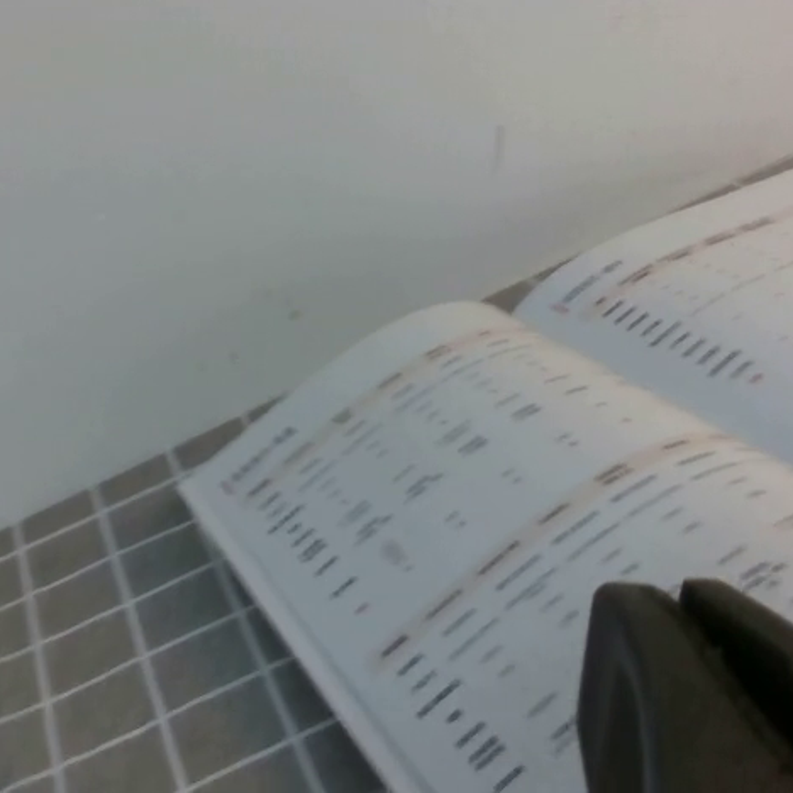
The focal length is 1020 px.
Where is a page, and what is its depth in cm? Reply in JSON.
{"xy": [427, 512], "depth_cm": 44.1}
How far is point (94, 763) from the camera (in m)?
0.448
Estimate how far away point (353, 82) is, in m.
0.535
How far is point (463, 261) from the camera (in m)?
0.620
